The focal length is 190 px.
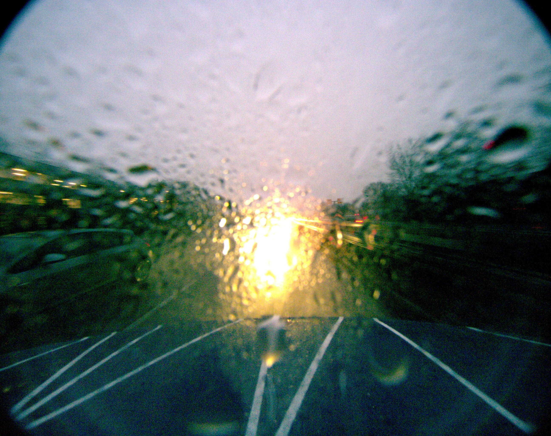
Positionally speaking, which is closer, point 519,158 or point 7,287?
point 7,287

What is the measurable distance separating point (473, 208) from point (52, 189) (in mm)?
43029

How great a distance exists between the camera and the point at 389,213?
4411 cm

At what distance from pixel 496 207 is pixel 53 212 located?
139ft

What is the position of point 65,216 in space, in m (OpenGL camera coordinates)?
(-23.21, 0.42, -21.27)

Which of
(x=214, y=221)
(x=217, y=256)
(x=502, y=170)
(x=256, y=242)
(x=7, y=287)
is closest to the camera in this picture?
(x=7, y=287)

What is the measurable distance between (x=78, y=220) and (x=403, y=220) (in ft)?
156

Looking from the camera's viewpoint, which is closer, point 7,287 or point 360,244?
point 7,287

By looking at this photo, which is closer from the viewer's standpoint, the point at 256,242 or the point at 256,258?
the point at 256,258

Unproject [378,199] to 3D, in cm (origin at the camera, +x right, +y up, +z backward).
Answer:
(3196, 659, -6085)

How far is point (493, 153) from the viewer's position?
21361 millimetres

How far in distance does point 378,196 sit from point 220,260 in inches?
2805

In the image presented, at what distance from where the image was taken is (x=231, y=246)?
1227cm

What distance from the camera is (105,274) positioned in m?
3.90

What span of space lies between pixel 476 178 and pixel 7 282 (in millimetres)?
37042

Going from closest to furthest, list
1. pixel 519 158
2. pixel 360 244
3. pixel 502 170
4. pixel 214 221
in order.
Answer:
1. pixel 360 244
2. pixel 519 158
3. pixel 502 170
4. pixel 214 221

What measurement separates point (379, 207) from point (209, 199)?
53.5m

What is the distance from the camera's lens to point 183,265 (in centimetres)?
719

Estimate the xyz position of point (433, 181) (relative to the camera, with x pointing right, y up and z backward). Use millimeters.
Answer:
(21604, 5284, -26674)

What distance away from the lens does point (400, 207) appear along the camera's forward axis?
3670cm

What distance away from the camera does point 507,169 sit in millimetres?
18959

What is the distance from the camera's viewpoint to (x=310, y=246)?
445 inches

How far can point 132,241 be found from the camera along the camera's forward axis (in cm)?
503
